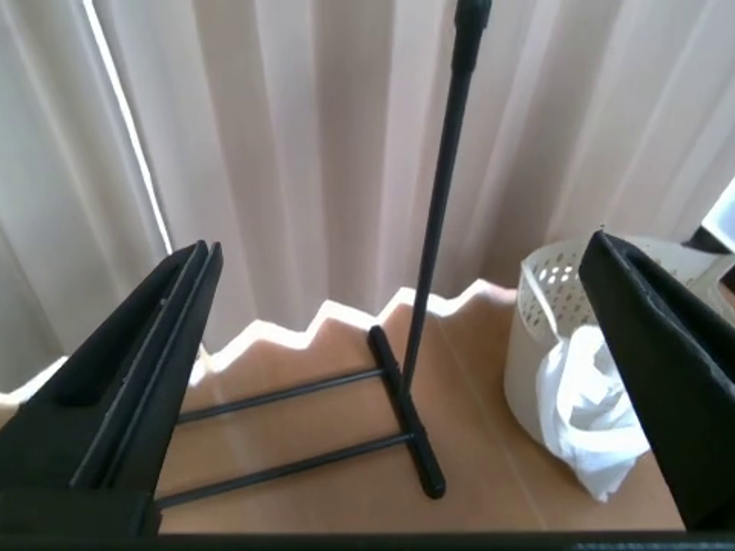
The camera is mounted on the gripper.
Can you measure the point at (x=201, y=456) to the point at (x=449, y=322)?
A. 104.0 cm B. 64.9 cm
B
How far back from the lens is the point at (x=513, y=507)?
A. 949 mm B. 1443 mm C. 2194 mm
A
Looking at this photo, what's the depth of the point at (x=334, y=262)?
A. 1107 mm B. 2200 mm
A
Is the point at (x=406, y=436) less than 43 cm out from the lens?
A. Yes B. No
B
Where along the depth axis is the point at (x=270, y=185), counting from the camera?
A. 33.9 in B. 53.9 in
A
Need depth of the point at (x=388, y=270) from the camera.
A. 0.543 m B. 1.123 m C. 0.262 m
B
